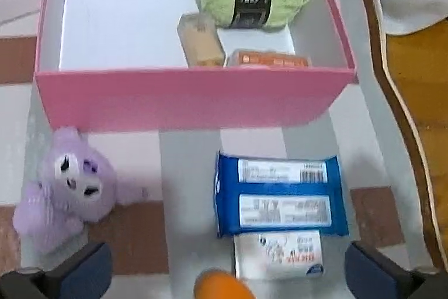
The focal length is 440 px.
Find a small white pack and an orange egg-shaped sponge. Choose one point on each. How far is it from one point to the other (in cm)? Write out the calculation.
Small white pack: at (278, 255), depth ≈ 37.8 cm
Orange egg-shaped sponge: at (224, 295), depth ≈ 34.5 cm
Offset across the image ≈ 5.4 cm
Depth offset = 37.8 - 34.5 = 3.3 cm
Distance = √(offset across the image² + depth offset²) = √(5.4² + 3.3²) = 6.3 cm
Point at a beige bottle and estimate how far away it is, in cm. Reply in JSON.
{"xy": [200, 48], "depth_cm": 44.9}
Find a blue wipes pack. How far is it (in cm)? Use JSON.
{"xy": [278, 194], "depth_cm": 41.1}
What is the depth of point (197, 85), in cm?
36.4
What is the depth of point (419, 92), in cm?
54.6
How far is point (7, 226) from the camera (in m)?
0.358
